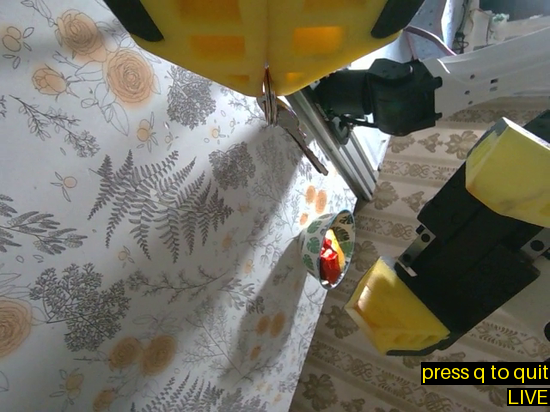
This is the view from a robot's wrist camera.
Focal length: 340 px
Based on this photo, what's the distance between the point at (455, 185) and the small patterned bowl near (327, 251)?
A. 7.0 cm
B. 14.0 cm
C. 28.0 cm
C.

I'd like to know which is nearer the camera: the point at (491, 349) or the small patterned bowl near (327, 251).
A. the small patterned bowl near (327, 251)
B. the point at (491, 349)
A.

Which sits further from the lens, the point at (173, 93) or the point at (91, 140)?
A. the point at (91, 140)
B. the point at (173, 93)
B.

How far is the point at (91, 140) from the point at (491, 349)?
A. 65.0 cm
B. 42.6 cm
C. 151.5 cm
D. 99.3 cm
A.

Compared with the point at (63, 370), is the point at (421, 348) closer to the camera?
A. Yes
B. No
A.

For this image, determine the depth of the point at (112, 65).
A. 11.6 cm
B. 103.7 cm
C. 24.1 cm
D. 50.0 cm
C.

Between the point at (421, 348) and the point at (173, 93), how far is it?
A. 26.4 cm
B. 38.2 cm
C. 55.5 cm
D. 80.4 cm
A.

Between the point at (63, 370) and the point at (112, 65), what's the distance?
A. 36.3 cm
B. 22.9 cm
B.

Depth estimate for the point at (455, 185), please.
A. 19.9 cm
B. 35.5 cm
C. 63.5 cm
A.

